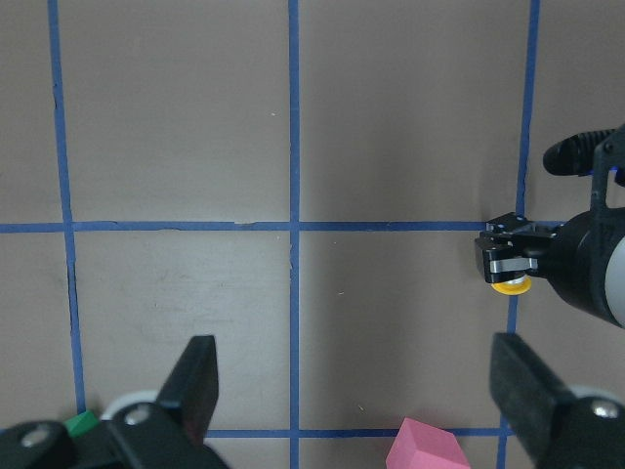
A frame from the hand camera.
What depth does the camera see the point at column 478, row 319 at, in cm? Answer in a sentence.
Relative to the camera, the point at column 478, row 319 sits at a depth of 50.2cm.
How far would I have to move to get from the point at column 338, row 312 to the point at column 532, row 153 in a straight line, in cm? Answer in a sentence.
Measured point to point, the point at column 338, row 312 and the point at column 532, row 153 are 26.5cm apart.
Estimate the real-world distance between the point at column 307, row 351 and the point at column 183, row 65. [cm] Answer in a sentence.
As the crow flies, the point at column 307, row 351 to the point at column 183, row 65 is 32.7cm.
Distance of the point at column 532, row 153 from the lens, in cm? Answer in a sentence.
The z-distance from the camera to the point at column 532, row 153 is 47.7cm.
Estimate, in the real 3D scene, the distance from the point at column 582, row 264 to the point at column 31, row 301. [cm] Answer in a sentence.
distance from the point at column 582, row 264 to the point at column 31, row 301 is roughly 52.3cm
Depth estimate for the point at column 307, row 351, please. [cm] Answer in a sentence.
From where the picture was taken, the point at column 307, row 351 is about 50.5cm away.
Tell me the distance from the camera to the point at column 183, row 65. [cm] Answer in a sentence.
The distance between the lens and the point at column 183, row 65 is 46.0cm.
